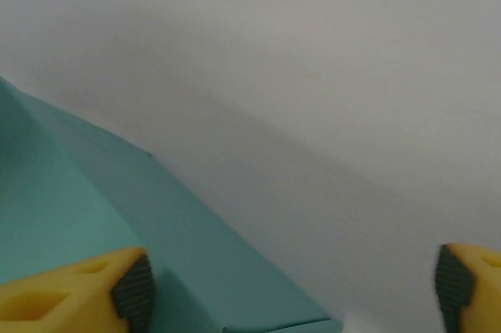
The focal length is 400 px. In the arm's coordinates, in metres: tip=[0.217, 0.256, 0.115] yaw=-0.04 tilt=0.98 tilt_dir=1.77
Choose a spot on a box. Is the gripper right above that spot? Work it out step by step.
Box: at (117, 207)
Going straight down, the gripper lands at: (370, 290)
Offset right in the picture ≈ -0.056 m
Offset up in the picture ≈ 0.019 m
Picture right, in the arm's axes = (cos(yaw), sin(yaw)) = (cos(-0.04), sin(-0.04)) = (0.999, -0.040)
Picture up, in the arm's axes = (-sin(yaw), cos(yaw)) = (0.040, 0.999)
Move = offset right · picture right + offset up · picture up = -0.056 · (0.999, -0.040) + 0.019 · (0.040, 0.999) = (-0.055, 0.021) m
Goal = tip + move = (0.217, 0.256) + (-0.055, 0.021) = (0.162, 0.277) m
Distance to move = √((-0.055)² + 0.021²) = 0.059 m
Lined up (within 0.02 m)? 0.059 ≥ 0.02, so no
